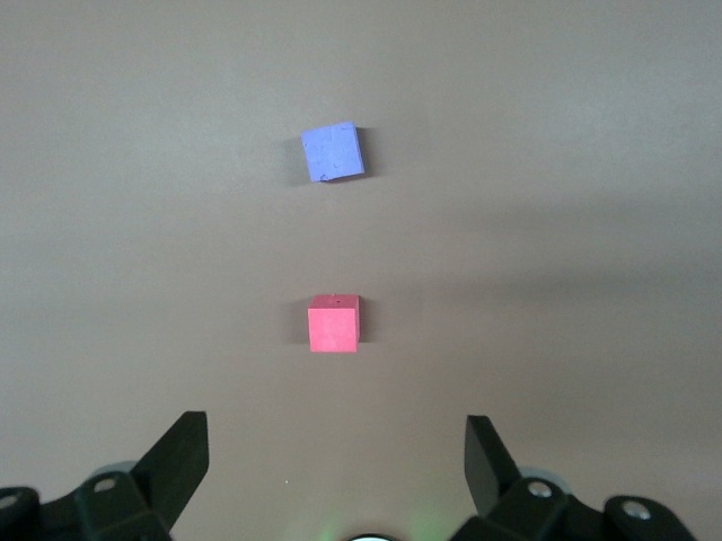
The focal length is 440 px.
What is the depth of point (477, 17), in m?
0.517
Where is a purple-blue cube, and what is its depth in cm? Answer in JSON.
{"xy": [332, 147], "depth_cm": 50.5}
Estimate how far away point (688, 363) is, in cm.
59.9
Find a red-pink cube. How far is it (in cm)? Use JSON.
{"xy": [334, 327], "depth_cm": 55.6}
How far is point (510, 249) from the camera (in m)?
0.578
